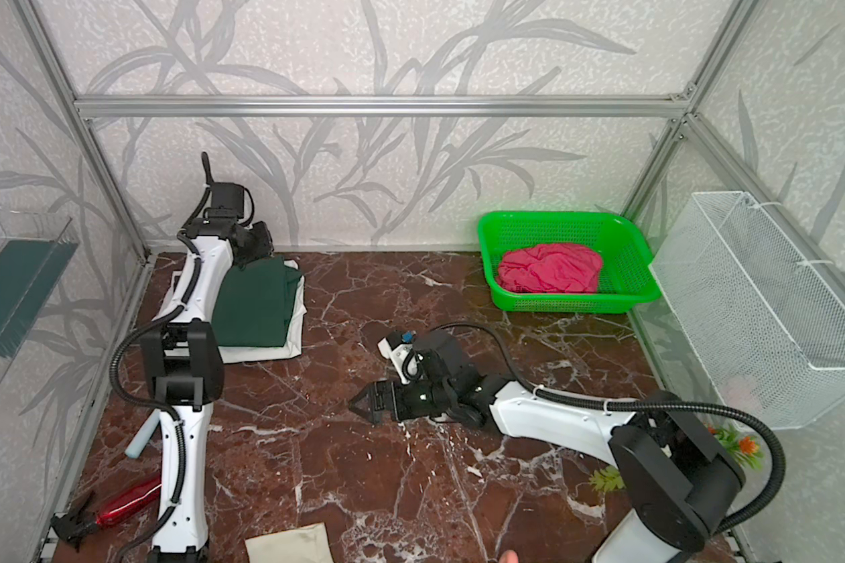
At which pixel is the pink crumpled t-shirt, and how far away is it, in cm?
(561, 268), 113.1 cm
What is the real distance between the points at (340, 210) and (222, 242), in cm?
47.0
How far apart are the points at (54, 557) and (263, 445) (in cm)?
36.8
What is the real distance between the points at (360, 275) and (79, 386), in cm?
65.1
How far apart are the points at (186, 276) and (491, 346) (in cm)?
65.2
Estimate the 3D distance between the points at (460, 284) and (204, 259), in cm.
63.6
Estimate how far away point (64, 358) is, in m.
0.973
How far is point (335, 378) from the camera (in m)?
1.015
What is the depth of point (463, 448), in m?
0.915
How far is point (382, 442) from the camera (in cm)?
92.4
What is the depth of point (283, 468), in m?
0.887
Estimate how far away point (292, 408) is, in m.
0.964
